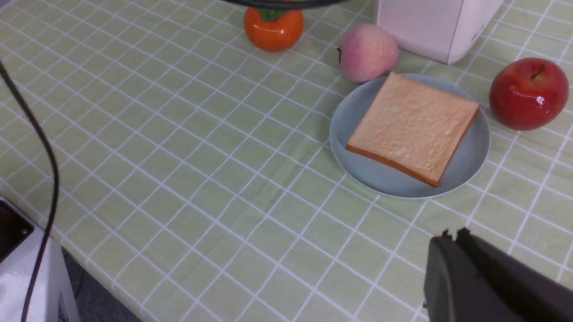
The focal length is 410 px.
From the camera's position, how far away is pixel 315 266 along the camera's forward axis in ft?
1.444

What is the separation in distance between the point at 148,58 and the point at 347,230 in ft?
1.468

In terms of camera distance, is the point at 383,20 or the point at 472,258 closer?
the point at 472,258

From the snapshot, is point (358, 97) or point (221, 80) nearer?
point (358, 97)

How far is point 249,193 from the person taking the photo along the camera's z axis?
502 millimetres

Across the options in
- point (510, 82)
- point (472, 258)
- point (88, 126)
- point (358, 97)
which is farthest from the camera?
point (88, 126)

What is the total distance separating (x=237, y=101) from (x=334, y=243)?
0.859ft

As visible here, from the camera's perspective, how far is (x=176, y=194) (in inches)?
20.37

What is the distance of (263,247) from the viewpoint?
0.461 metres

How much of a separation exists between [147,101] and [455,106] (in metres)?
0.435

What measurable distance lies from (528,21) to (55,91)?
0.735 m

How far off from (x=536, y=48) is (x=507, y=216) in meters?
0.270

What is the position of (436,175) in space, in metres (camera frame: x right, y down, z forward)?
(0.158, 0.007, 0.454)

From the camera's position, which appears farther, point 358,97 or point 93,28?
point 93,28

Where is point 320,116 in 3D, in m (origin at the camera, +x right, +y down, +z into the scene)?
(0.035, -0.071, 0.552)

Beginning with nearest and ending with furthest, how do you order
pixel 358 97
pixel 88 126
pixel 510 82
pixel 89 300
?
pixel 510 82, pixel 358 97, pixel 88 126, pixel 89 300

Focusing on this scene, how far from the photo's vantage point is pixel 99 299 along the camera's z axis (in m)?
1.320

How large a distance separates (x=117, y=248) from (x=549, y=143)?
526mm

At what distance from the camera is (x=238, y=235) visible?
0.474m

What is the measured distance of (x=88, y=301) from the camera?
1.321 m

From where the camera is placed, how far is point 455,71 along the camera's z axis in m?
0.558

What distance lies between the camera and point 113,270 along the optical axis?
1.553 ft

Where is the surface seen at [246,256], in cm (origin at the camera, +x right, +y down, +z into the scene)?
(-5.5, 10.0, 45.8)
